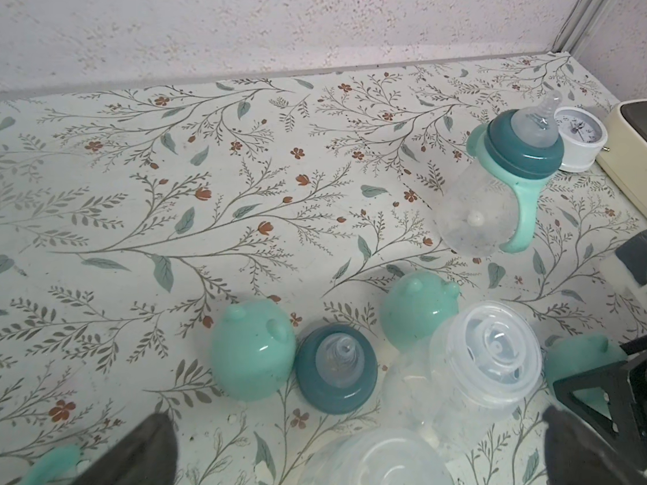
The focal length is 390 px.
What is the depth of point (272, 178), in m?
0.424
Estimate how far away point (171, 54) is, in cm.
49.1
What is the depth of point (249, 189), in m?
0.410
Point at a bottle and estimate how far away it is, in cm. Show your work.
Position in the image: (487, 209)
Edge pixels: (471, 256), (529, 107)
Size in the image = sqrt((529 - 471)**2 + (256 - 107)**2) = 160 px
True size ~ 14.9 cm
Depth = focal length * true size / size in the image = 390 * 14.9 / 160 = 36.3 cm
